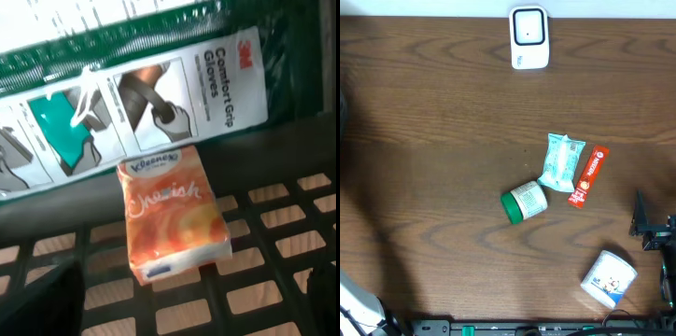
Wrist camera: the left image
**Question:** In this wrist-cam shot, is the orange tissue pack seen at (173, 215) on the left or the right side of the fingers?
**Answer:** Left.

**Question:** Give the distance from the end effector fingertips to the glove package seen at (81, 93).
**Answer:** 12 cm.

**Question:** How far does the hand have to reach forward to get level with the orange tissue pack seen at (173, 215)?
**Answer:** 6 cm.

